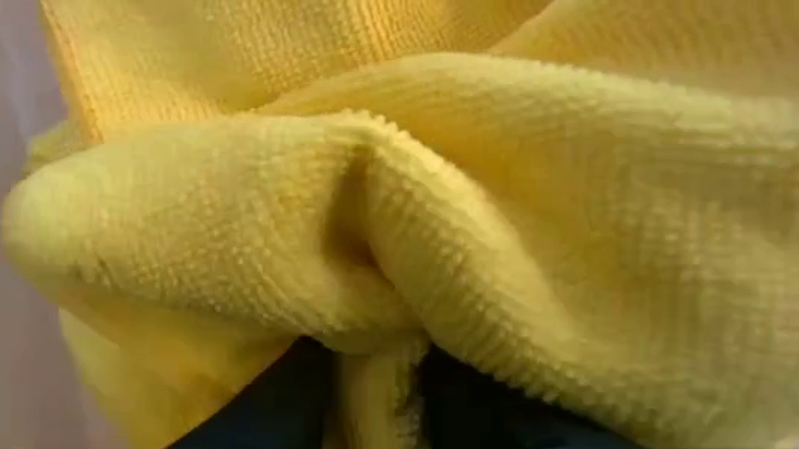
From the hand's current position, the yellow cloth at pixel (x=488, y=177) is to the right.
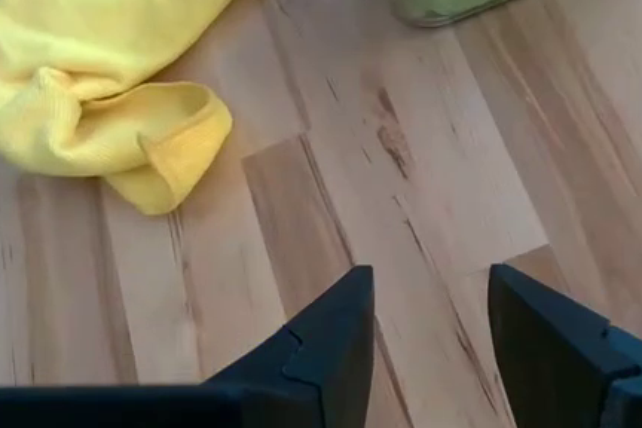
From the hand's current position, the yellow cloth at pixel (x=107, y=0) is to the left.
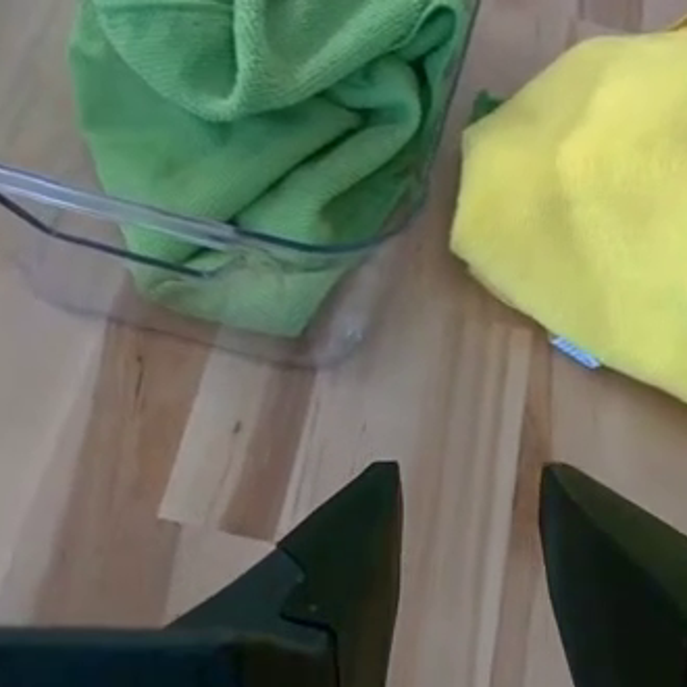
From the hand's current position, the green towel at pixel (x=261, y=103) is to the left.
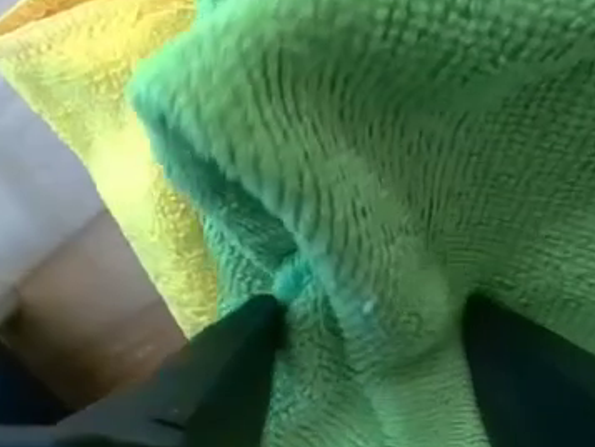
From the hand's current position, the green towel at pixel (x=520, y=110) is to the right.
